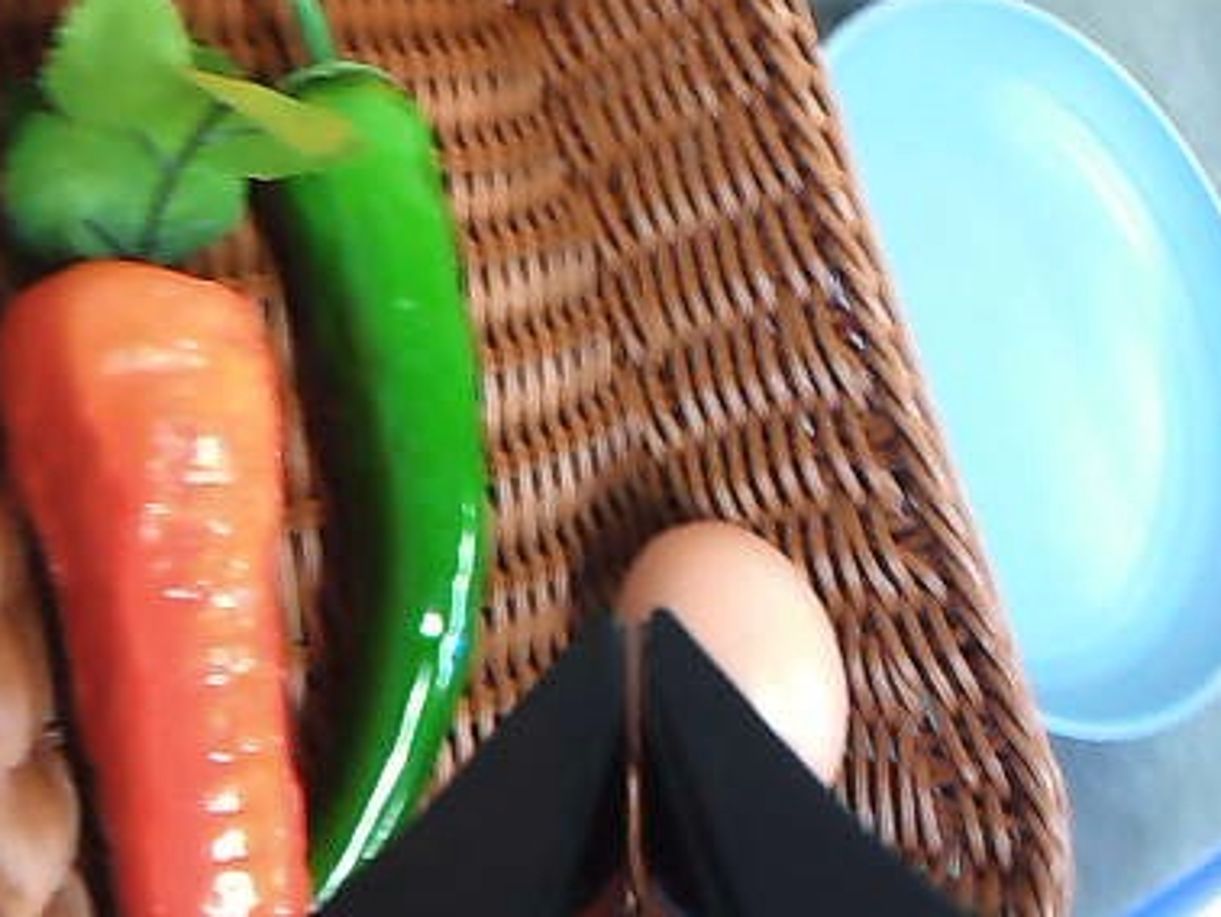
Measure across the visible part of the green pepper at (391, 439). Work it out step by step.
Physical span ≈ 3.2 cm
Edges: (314, 445), (485, 432)
Span in the image = √((485 - 314)² + (445 - 432)²) = 171 px
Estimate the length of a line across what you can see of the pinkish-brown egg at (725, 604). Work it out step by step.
Physical span ≈ 4.9 cm
Edges: (650, 543), (848, 704)
Span in the image = √((848 - 650)² + (704 - 543)²) = 255 px
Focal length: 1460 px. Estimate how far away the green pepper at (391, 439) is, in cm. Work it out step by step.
Distance = focal length × physical span / span in the image = 1460 × 3.2 / 171 = 27.3 cm
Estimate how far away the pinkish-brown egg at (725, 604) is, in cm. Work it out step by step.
Distance = focal length × physical span / span in the image = 1460 × 4.9 / 255 = 28.1 cm
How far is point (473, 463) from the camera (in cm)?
26.1
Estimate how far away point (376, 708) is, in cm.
24.8
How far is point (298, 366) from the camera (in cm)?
27.2
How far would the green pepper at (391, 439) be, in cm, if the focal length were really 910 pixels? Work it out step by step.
Distance = focal length × physical span / span in the image = 910 × 3.2 / 171 = 17.0 cm
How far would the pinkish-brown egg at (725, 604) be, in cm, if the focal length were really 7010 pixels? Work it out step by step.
Distance = focal length × physical span / span in the image = 7010 × 4.9 / 255 = 134.7 cm
